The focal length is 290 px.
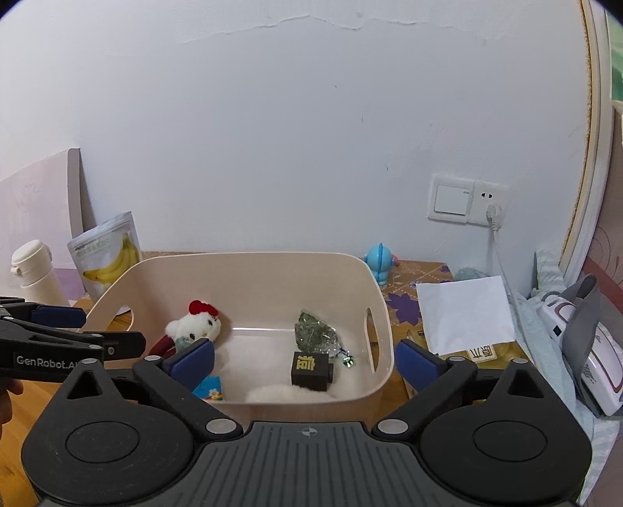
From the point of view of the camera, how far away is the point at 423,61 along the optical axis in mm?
364

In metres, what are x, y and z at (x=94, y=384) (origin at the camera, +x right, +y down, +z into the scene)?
(-0.067, 0.035, 0.068)

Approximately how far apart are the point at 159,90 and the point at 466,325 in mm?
628

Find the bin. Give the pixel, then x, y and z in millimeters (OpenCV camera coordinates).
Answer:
(249,273), at (-72, -1, 349)

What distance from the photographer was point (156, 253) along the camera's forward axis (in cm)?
60.2

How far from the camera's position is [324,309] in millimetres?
367

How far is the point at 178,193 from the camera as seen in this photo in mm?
535

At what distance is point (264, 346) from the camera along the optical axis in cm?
36.3

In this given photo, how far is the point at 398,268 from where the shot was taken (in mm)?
529

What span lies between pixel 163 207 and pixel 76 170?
0.267 metres

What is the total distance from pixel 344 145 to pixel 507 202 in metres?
0.345

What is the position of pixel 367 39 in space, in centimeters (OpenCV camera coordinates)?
(9.7, -38.6, 35.8)

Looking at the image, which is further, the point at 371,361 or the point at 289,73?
the point at 289,73

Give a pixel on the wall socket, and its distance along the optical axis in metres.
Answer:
[481,202], 0.477 metres

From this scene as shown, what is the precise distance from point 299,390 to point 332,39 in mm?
518

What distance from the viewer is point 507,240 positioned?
0.512 metres

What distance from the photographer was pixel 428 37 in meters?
0.337

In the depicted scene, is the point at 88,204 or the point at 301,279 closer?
the point at 301,279

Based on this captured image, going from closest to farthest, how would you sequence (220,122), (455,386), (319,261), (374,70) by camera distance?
(455,386)
(319,261)
(374,70)
(220,122)
